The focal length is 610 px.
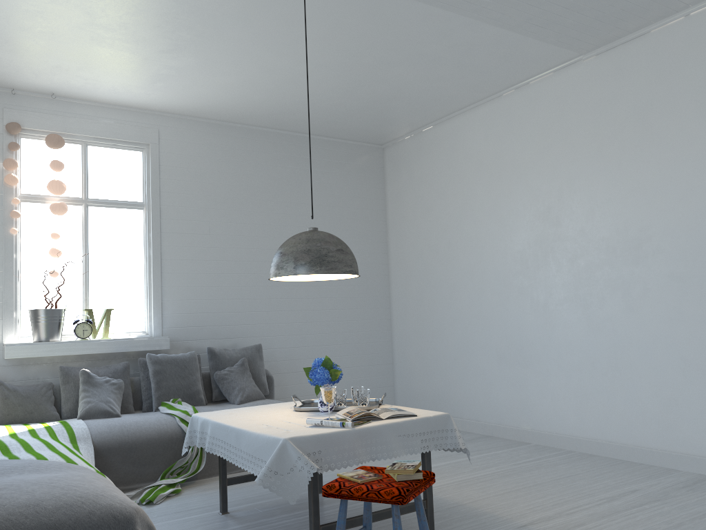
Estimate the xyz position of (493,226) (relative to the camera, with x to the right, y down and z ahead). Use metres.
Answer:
(1.53, -0.54, 6.65)

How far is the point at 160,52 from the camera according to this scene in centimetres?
527

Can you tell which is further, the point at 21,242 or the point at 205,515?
the point at 21,242

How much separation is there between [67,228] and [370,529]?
15.3ft

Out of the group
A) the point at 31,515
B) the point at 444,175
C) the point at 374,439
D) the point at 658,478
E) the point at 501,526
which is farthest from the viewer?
the point at 444,175

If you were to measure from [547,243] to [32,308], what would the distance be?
16.7 feet

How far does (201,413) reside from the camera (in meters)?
4.19

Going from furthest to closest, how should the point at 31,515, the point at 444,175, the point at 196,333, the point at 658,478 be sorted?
the point at 444,175 > the point at 196,333 > the point at 658,478 > the point at 31,515

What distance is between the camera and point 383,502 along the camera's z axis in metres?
2.65

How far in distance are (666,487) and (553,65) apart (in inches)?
152

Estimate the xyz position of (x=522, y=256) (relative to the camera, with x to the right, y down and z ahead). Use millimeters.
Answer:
(1748, -204, 6314)

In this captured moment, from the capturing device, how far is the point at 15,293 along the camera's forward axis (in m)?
5.85

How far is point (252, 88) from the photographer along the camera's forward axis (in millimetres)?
6169

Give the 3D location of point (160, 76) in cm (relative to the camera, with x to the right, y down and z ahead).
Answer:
(-182, -189, 578)

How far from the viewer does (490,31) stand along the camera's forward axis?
5141 millimetres

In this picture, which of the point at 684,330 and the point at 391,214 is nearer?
the point at 684,330

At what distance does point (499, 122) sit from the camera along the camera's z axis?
6.59 meters

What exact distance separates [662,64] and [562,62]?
3.26 feet

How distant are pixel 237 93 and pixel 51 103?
1856 mm

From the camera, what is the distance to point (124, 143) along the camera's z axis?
6.52 meters

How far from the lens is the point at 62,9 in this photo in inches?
178

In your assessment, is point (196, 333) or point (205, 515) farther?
point (196, 333)

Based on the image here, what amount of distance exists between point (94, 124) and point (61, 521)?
4.68 meters
